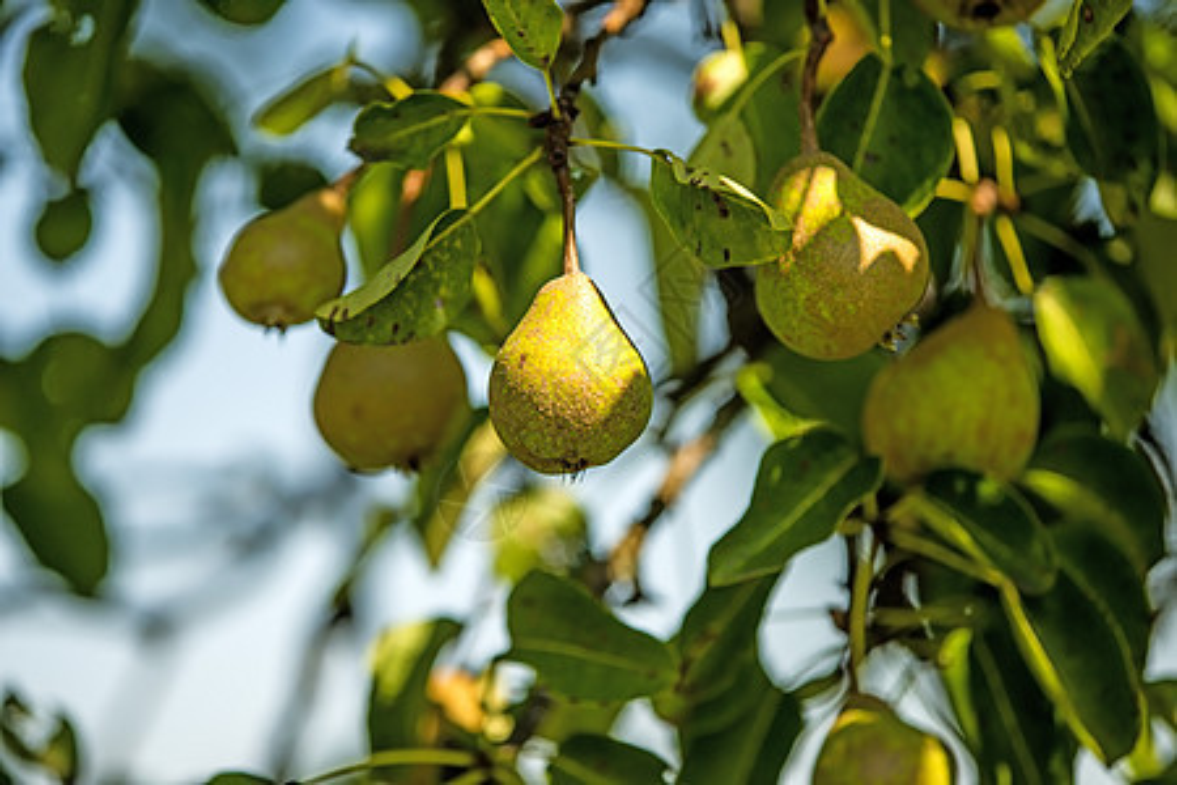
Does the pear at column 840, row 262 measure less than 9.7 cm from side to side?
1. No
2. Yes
2

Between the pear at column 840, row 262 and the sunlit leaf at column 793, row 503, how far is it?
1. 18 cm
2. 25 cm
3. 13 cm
3

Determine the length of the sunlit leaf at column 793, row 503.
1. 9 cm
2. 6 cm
2

